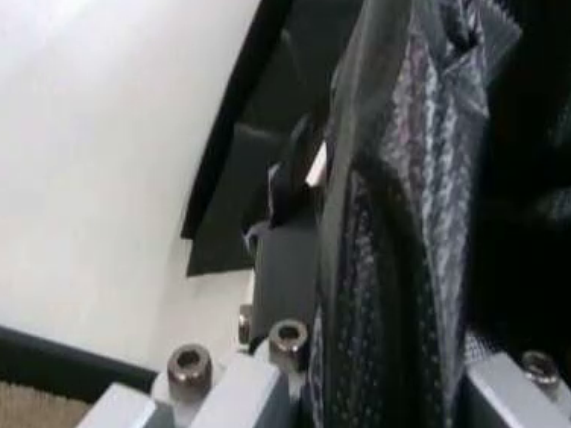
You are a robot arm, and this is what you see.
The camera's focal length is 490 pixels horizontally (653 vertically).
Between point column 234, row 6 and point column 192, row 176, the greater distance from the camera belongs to point column 192, row 176.
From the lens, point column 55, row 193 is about 41.9 cm away.
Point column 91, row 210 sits 43.4 cm from the camera.
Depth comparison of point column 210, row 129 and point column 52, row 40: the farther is point column 210, row 129.
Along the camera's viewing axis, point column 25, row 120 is 38.5 cm out.
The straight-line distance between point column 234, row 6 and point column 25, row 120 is 17.8 cm.
